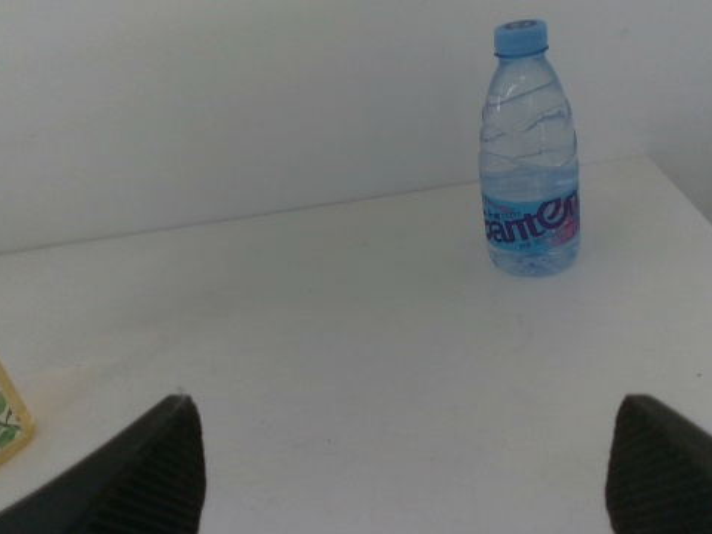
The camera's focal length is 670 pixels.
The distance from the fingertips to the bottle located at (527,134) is 13.5 inches.
